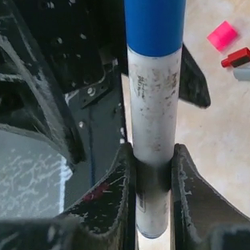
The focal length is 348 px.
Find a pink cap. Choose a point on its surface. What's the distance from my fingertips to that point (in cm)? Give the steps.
Where the fingertips would meet: pixel (158, 152), depth ≈ 14.9 cm
Pink cap: pixel (221, 36), depth ≈ 40.3 cm
Forward = object depth - fingertip depth = 40.3 - 14.9 = 25.4 cm
Right of the fingertips ≈ 6.7 cm
Down from the fingertips ≈ -9.9 cm
Distance = sqrt(forward^2 + right^2 + down^2) = sqrt(25.4^2 + 6.7^2 + (-9.9)^2) = 28.1 cm
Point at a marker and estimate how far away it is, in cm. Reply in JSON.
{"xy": [153, 102], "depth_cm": 10.1}
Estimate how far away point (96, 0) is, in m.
0.175
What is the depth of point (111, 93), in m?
0.523
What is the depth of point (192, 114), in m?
0.398
